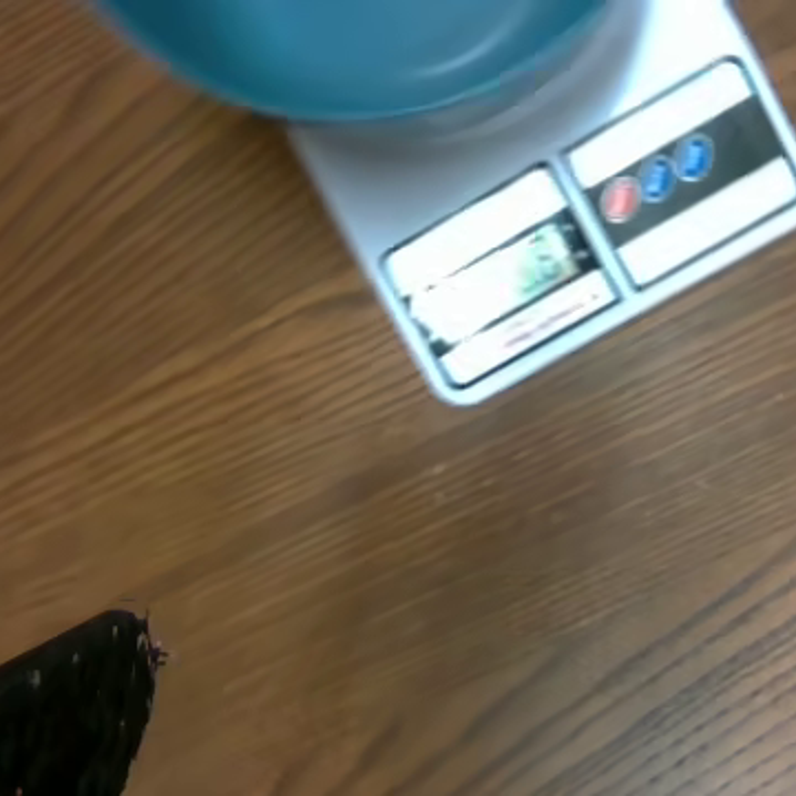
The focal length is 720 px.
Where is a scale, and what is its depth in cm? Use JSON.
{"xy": [536, 222], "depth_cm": 25.0}
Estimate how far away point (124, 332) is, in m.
0.28
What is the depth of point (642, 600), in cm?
27.0
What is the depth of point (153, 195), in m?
0.28
